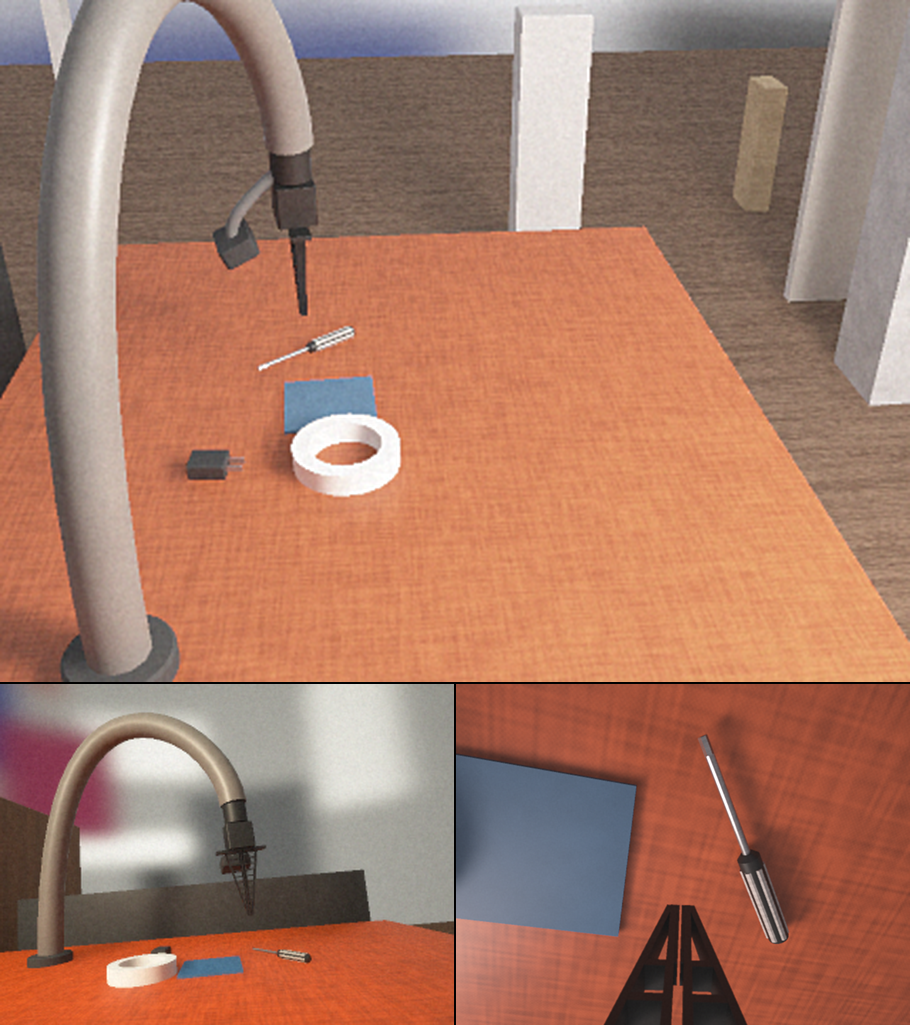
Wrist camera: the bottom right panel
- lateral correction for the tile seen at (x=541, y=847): left
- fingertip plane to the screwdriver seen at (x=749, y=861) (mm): 68
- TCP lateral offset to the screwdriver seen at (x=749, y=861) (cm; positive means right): 3.9
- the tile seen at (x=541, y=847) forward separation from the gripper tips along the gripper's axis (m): 0.070
